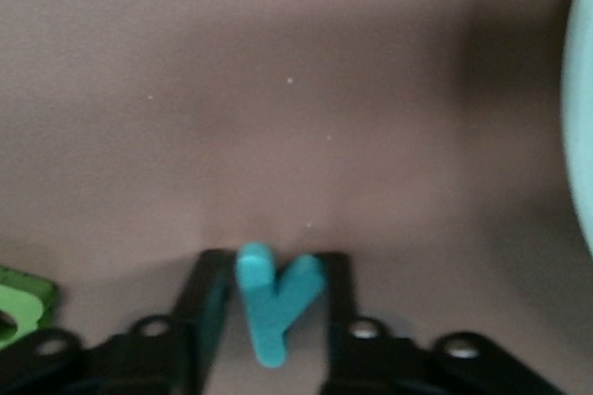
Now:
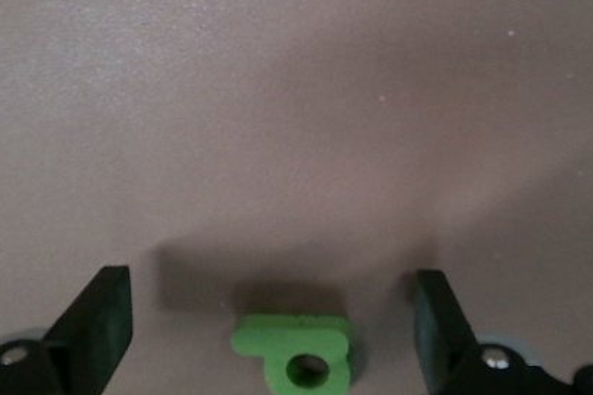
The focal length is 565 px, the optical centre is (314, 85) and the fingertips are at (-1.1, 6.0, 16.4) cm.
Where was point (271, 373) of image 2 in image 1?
out of view
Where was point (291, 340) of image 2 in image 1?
out of view
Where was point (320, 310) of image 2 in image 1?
[29, 270]
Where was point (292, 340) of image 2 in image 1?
out of view
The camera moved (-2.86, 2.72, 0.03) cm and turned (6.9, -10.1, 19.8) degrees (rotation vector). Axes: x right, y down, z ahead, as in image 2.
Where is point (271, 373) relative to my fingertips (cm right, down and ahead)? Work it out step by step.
Same point in image 1: out of view, so can't triangulate
Depth ~ 15.5 cm
Right of the camera = (x - centre x) * depth / focal length = (271 - 314) * 15.5 / 565 = -1.2 cm
Down from the camera = (y - centre y) * depth / focal length = (373 - 85) * 15.5 / 565 = 7.9 cm
Offset = (right, down, depth) - fingertips = (-1.2, 7.9, 15.5) - (-1.1, 6.0, 16.4) = (-0.1, 1.9, -0.9) cm
Between the fingers? no
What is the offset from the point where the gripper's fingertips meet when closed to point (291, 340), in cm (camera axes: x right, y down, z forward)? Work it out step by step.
Same point in image 1: out of view, so can't triangulate
Depth ~ 15.3 cm
Right of the camera = (x - centre x) * depth / focal length = (291 - 314) * 15.3 / 565 = -0.6 cm
Down from the camera = (y - centre y) * depth / focal length = (340 - 85) * 15.3 / 565 = 6.9 cm
Offset = (right, down, depth) - fingertips = (-0.6, 6.9, 15.3) - (-1.1, 6.0, 16.4) = (0.5, 0.9, -1.1) cm
Between the fingers? yes
